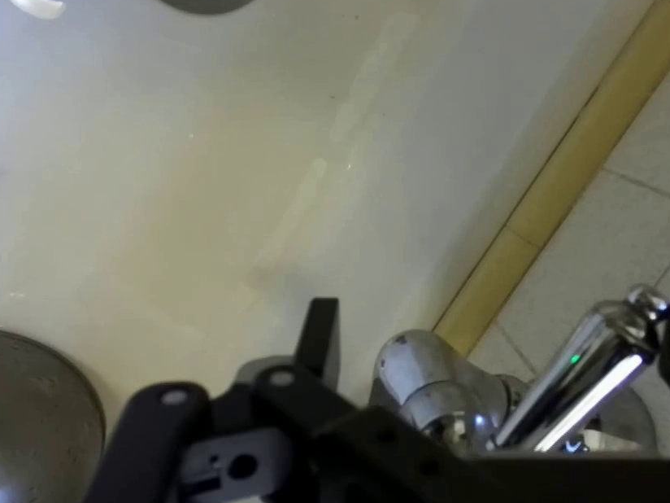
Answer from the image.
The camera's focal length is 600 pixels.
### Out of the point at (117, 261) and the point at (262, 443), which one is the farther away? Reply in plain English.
The point at (117, 261).

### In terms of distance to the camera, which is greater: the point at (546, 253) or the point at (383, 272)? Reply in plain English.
Looks like the point at (383, 272).

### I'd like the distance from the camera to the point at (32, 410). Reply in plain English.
Estimated at 45.6 cm.

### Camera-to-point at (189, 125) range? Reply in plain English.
47.3 cm from the camera.

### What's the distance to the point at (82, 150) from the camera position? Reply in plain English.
About 47.0 cm.

